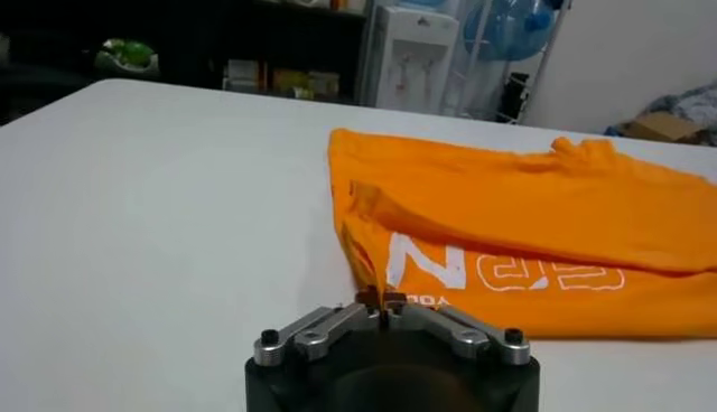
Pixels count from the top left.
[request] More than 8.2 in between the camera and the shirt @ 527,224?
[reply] Yes.
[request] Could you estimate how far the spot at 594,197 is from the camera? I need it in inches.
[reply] 16 in.
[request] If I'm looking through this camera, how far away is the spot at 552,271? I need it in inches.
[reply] 11 in.
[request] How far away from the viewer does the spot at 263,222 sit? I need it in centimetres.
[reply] 29 cm.
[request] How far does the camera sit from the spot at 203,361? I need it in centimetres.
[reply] 18 cm.
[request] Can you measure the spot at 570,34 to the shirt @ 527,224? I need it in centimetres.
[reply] 207 cm.
